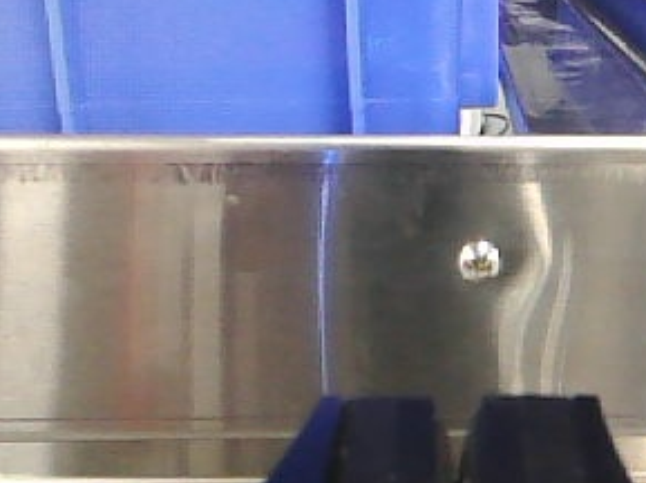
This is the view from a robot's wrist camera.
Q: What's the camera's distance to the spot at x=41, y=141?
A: 25.2 cm
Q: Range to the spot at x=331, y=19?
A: 26.1 cm
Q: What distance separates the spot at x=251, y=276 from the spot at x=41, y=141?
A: 5.5 cm
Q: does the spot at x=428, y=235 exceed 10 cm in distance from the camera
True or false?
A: true
